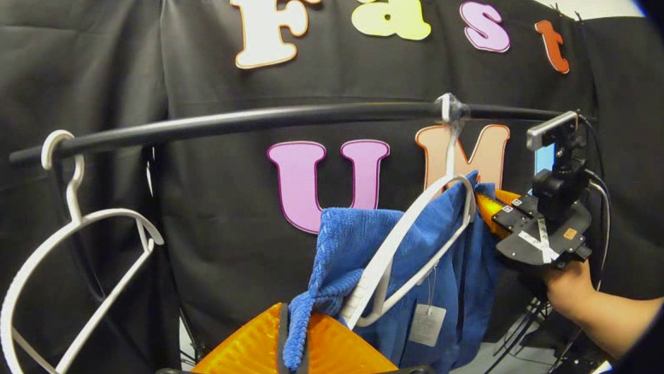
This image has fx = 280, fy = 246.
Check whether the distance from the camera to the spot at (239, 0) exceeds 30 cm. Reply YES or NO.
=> YES
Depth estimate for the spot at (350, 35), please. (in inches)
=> About 24.9 in from the camera.
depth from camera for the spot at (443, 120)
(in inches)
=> 9.1 in or so.
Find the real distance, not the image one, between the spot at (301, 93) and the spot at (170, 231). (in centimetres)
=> About 56.3 cm, straight-line.
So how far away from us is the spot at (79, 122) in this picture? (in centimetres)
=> Roughly 37.3 cm from the viewpoint.
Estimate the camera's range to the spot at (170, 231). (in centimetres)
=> The camera is 66.7 cm from the spot at (170, 231).
